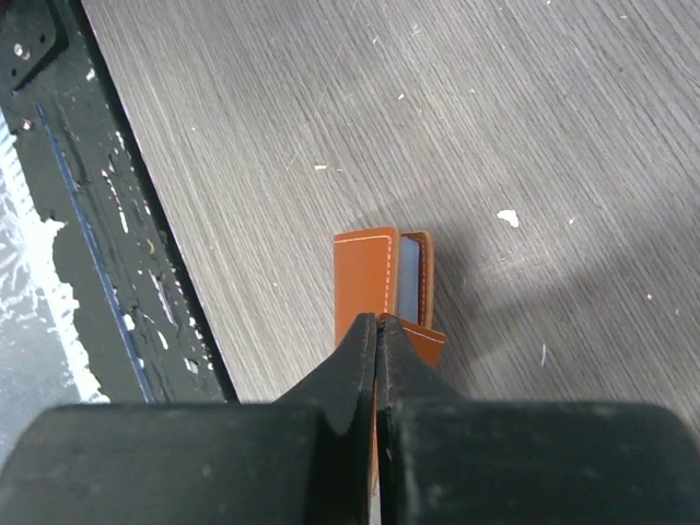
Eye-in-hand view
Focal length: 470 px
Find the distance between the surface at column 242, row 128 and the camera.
~28.8 cm
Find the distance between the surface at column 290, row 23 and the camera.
~27.1 cm
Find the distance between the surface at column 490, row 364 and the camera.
~22.0 cm
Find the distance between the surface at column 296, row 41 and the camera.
~26.9 cm
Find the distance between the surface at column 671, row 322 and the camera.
~18.4 cm
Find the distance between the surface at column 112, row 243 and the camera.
~34.3 cm
